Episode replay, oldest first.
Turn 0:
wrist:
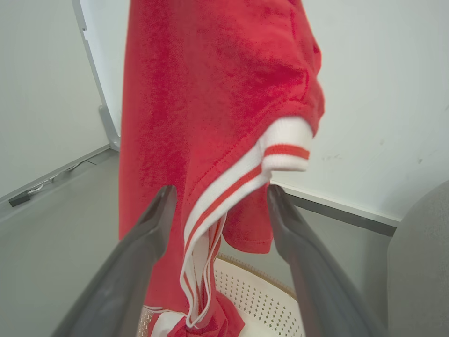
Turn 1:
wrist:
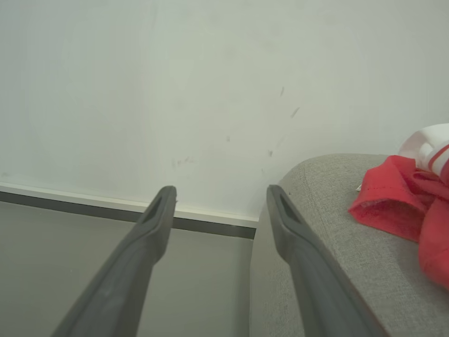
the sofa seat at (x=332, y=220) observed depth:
20.3 cm
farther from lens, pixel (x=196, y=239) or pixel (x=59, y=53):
pixel (x=196, y=239)
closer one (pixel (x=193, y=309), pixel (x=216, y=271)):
pixel (x=193, y=309)
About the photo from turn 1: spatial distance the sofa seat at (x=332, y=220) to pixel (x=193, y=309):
35.6 cm
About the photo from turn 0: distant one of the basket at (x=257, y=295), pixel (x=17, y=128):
pixel (x=17, y=128)
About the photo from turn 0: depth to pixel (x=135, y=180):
15.0 cm
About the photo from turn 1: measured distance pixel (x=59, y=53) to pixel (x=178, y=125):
25.4 cm
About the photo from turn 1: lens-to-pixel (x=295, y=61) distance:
38.5 cm
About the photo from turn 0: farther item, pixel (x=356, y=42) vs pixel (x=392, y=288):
pixel (x=356, y=42)
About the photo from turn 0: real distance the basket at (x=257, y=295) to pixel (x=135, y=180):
38.9 cm
